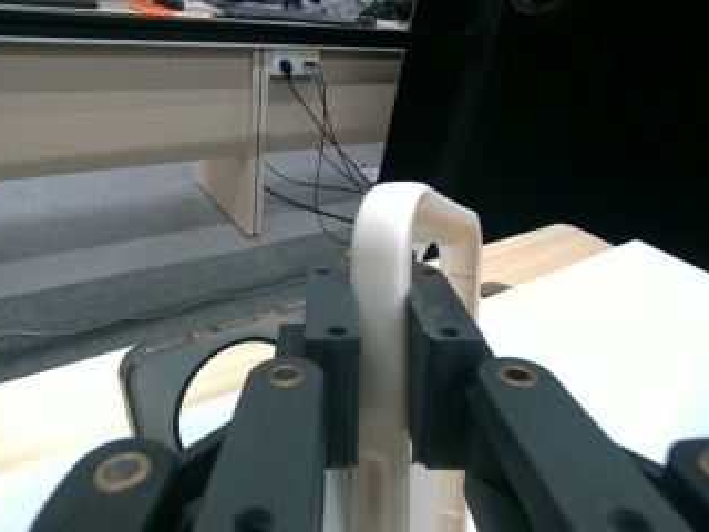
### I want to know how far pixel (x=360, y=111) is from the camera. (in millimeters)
Its depth is about 1754 mm.

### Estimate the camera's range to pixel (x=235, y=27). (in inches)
I'd estimate 40.3 in.

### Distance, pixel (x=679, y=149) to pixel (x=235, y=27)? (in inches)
approx 39.6 in

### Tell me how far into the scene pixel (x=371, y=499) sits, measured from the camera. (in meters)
I'd say 0.095 m.

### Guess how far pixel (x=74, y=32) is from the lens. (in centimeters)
83.4 cm, roughly.

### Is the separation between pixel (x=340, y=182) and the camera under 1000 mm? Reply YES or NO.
NO.

